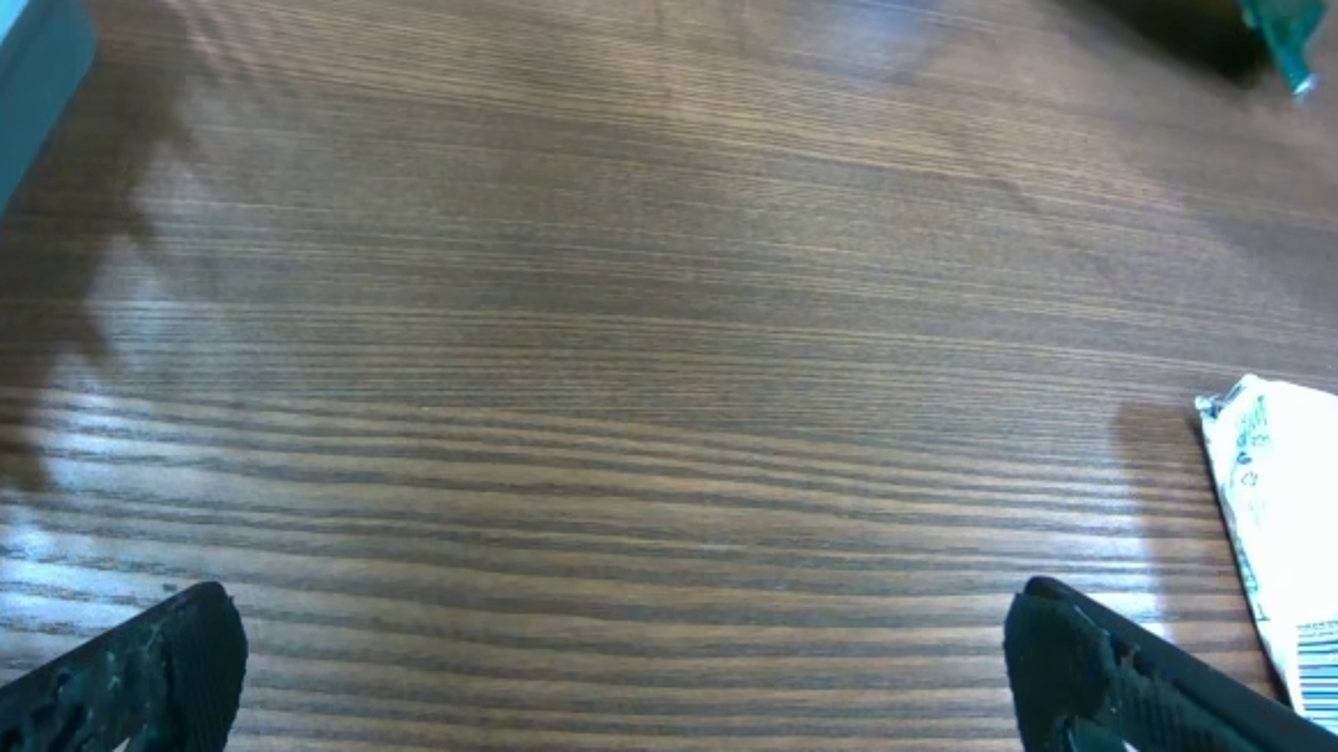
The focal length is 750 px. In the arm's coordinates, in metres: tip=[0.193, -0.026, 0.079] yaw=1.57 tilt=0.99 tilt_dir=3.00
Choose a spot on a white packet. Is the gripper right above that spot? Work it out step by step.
White packet: at (1283, 433)
Spot straight below the gripper: (538, 698)
Error right in the picture ≈ 0.237 m
Error up in the picture ≈ 0.082 m
Picture right, in the arm's axes = (cos(yaw), sin(yaw)) = (cos(1.57), sin(1.57)) = (0.001, 1.000)
Picture up, in the arm's axes = (-sin(yaw), cos(yaw)) = (-1.000, 0.001)
Move = error right × picture right + error up × picture up = 0.237 × (0.001, 1.000) + 0.082 × (-1.000, 0.001) = (-0.082, 0.237) m
New position = tip + move = (0.193, -0.026) + (-0.082, 0.237) = (0.111, 0.211) m
Length of the move = √((-0.082)² + 0.237²) = 0.251 m
Lined up (within 0.02 m)? 0.251 ≥ 0.02, so no
